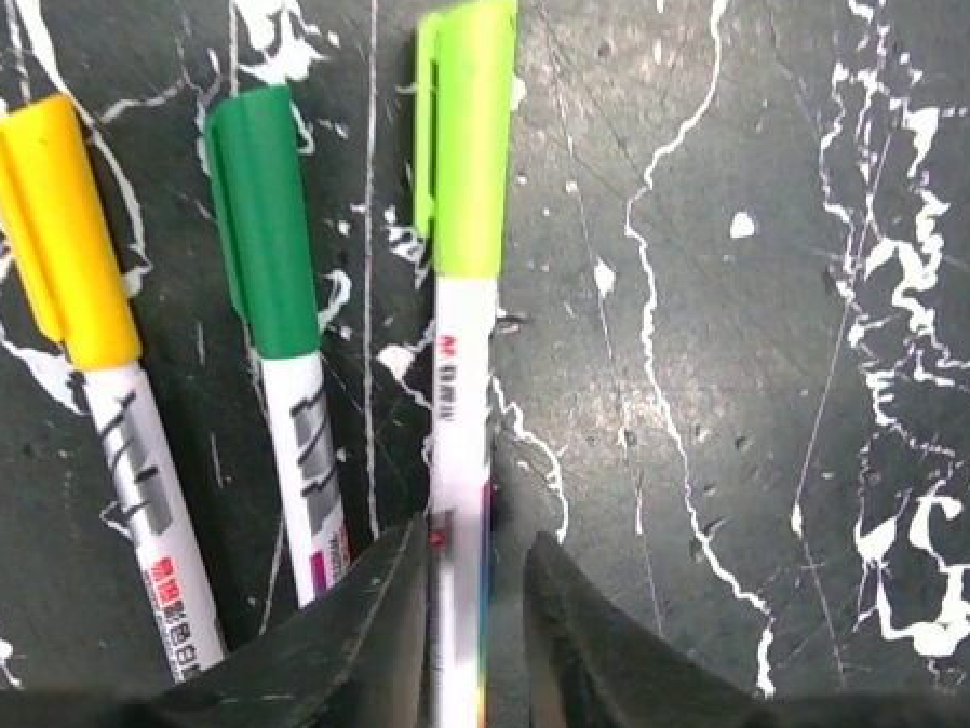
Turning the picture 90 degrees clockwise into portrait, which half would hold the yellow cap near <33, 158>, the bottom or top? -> top
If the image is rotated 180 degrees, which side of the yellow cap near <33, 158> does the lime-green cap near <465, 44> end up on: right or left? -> left
